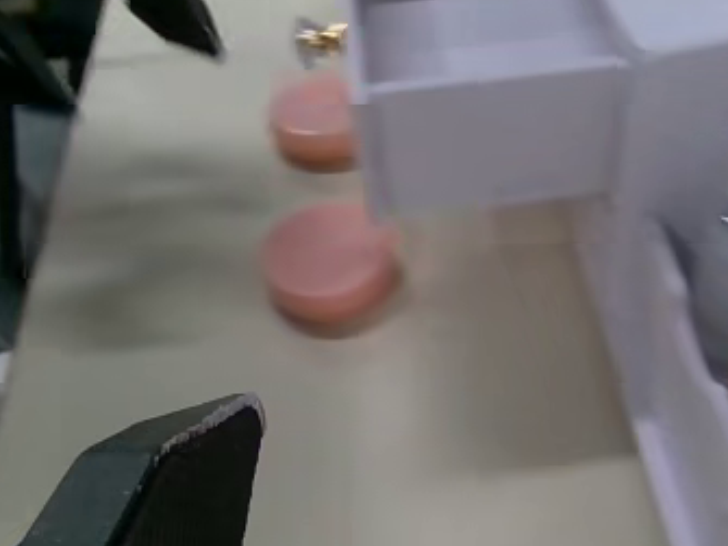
please estimate depth for the spot at [498, 44]
[mm] A rough figure will do.
Answer:
324 millimeters
Which one is farther, camera-wise: the spot at [437, 364] or the spot at [446, 107]?
Answer:
the spot at [437, 364]
What's the straight distance from the spot at [498, 44] over to the spot at [448, 279]? [mm] A rough figure will do.
Answer:
93 millimeters
Say whether the spot at [529, 494] is located less than 700 millimeters from the camera that shot this.
Answer:
yes
The spot at [448, 279]: less than 590 millimeters from camera?
Answer:
yes
Along the viewing direction, how far away is the spot at [542, 420]? [mm] A rough figure will do.
Answer:
294 millimeters
